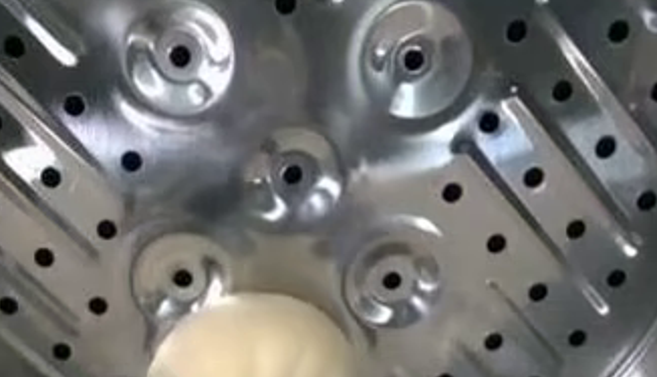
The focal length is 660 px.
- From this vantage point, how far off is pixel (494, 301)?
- Close to 24.0 cm.
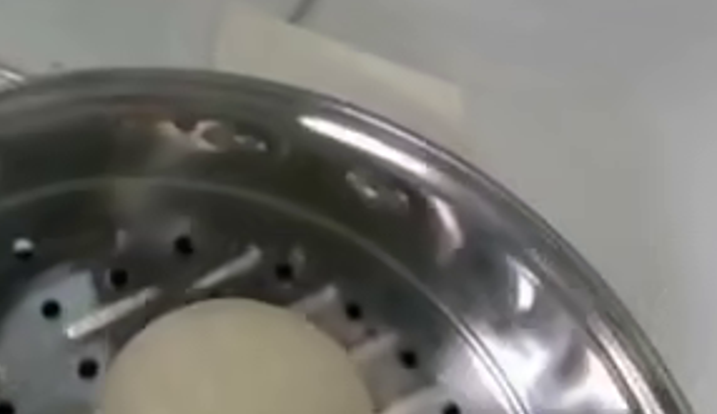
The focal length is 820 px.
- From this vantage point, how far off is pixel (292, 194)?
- Close to 27.7 cm.
